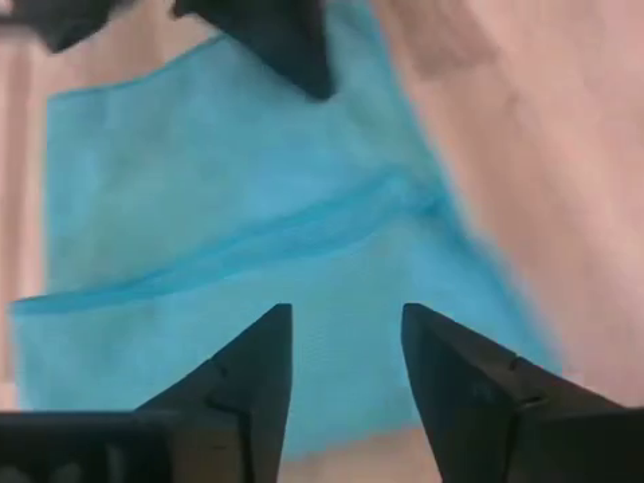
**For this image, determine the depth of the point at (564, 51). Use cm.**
20.6 cm

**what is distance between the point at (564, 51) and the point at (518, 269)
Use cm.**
11.0 cm

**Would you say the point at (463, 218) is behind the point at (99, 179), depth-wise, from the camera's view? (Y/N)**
N

